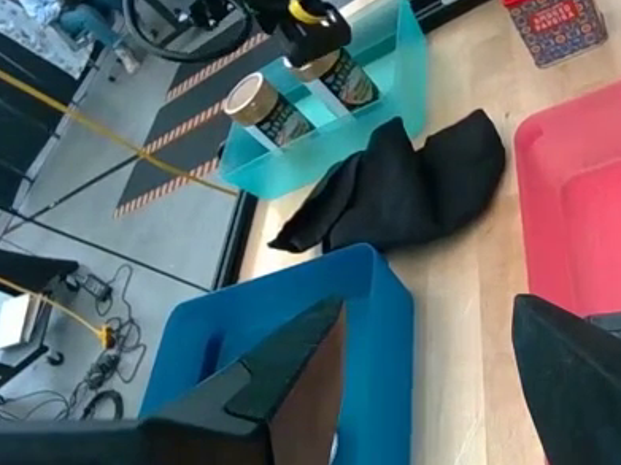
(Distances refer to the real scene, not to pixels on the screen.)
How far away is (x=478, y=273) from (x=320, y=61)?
0.223 metres

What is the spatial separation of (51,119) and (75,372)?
3.551 metres

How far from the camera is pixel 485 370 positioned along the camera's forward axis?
0.344m

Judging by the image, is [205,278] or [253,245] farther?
[205,278]

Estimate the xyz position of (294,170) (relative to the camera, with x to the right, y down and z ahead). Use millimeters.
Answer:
(-16, -69, 586)

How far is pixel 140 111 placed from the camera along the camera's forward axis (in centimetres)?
418.2

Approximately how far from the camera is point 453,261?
0.411 m

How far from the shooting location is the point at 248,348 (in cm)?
53.2

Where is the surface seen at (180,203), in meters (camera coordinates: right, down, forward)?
(-0.682, -0.153, 2.873)

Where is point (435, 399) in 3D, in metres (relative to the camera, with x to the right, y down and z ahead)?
(0.090, 0.120, 0.359)

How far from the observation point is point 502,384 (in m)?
0.330

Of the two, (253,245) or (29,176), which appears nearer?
(253,245)

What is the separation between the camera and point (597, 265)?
1.068 ft

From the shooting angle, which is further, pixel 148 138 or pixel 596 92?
pixel 148 138

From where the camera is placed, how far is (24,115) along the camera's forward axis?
528.7 cm

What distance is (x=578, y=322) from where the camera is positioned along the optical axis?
0.274ft

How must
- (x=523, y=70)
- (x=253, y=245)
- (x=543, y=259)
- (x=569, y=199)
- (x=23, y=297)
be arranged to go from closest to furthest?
1. (x=543, y=259)
2. (x=569, y=199)
3. (x=523, y=70)
4. (x=253, y=245)
5. (x=23, y=297)

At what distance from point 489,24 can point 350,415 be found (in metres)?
0.428

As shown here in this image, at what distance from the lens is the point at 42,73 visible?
5.505m

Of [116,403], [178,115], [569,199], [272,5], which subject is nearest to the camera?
[569,199]

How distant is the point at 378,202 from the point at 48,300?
9.545ft

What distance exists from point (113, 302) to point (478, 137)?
8.945 feet

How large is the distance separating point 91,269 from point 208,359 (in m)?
2.972
